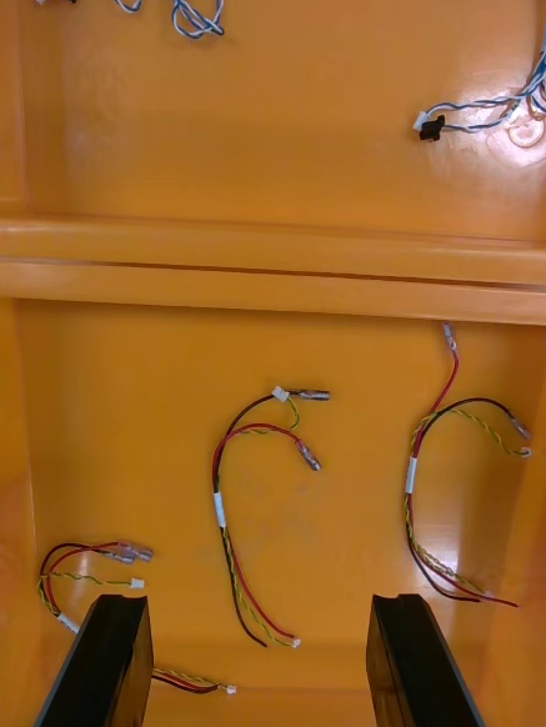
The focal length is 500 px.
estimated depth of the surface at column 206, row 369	27.6 cm
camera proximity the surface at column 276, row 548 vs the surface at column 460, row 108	the surface at column 460, row 108
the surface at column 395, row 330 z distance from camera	27.7 cm
